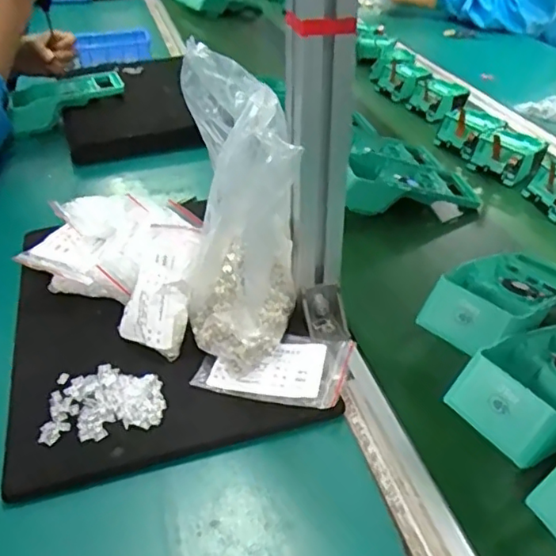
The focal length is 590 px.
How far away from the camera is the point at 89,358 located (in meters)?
0.506

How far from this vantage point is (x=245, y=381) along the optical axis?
0.478m

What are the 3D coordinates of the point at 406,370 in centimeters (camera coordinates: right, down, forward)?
(11.2, 8.0, 51.5)

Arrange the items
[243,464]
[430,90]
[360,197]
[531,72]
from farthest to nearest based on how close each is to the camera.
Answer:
1. [531,72]
2. [430,90]
3. [360,197]
4. [243,464]

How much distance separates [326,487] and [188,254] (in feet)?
0.703

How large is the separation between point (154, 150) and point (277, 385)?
1.879 ft

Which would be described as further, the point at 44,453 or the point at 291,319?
the point at 291,319

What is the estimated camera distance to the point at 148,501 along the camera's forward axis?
0.402 metres

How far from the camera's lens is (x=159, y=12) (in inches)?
64.09

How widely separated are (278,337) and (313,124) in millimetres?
181

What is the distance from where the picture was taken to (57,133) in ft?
3.439

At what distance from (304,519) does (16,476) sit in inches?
8.11

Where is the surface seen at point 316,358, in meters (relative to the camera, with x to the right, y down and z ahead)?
(0.032, 0.067, 0.494)

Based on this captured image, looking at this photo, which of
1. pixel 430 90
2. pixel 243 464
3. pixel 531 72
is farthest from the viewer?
pixel 531 72

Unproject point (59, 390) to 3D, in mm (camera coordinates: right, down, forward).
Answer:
(-175, 91, 476)

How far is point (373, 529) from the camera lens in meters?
0.383

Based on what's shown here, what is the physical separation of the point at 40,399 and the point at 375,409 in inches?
10.54

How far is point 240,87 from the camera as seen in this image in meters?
0.432

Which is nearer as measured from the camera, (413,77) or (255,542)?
(255,542)

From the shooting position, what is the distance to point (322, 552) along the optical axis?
371 mm

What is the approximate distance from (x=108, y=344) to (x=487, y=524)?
0.331 m

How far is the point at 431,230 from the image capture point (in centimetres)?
71.5

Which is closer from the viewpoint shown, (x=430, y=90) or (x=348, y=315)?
(x=348, y=315)
